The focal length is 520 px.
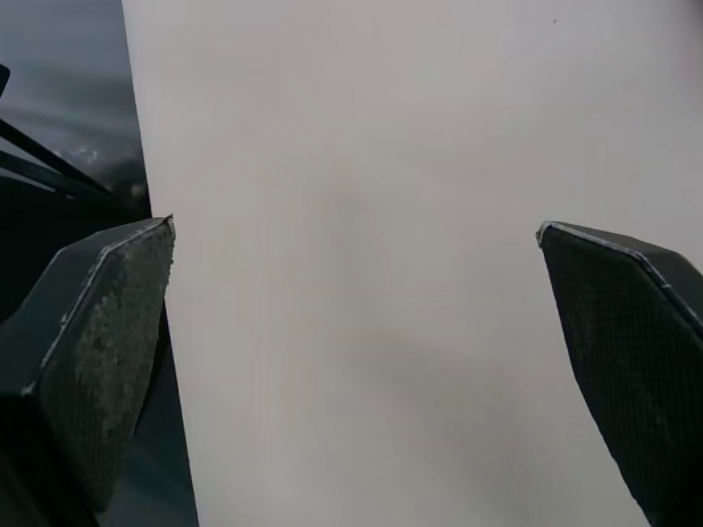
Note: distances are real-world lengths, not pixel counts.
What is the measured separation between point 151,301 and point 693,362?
0.250 feet

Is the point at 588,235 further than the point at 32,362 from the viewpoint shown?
Yes

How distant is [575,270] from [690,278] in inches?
0.83

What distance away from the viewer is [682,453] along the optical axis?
0.211 ft

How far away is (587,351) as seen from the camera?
86 millimetres

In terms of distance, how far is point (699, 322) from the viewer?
6.3cm

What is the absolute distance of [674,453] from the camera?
0.066 meters

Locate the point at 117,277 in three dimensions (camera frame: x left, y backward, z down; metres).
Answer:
(0.032, -0.070, 0.002)

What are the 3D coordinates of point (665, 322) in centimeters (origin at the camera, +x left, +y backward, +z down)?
(-3.9, -6.7, 0.7)

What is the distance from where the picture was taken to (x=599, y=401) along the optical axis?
0.270 feet

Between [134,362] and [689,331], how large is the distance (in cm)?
7.4

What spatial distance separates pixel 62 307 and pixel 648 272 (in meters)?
0.075

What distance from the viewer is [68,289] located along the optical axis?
0.206 feet

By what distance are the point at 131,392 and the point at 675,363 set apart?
7.3 cm

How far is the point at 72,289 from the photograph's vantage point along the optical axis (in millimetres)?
63

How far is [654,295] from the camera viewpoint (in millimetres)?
69

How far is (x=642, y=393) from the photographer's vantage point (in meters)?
0.071

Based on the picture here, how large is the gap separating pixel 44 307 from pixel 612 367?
7.8cm

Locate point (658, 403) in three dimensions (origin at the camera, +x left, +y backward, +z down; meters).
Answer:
(-0.040, -0.068, 0.018)
